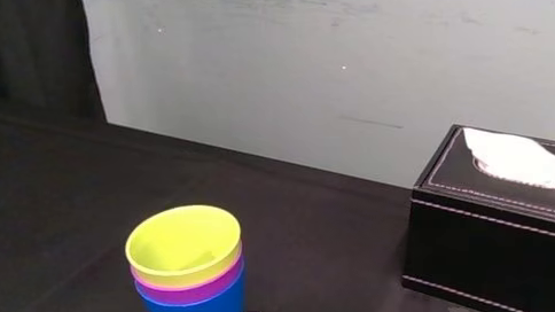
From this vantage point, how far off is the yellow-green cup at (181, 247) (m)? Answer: The z-distance from the camera to the yellow-green cup at (181, 247) is 0.289 meters.
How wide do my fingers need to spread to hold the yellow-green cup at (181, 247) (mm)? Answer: A gripper closing on the yellow-green cup at (181, 247) needs an opening of about 62 millimeters.
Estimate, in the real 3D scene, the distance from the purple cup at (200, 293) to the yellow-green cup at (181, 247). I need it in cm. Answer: The Euclidean distance from the purple cup at (200, 293) to the yellow-green cup at (181, 247) measures 5.5 centimeters.
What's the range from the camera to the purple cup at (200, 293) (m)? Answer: The range from the camera to the purple cup at (200, 293) is 0.242 meters.
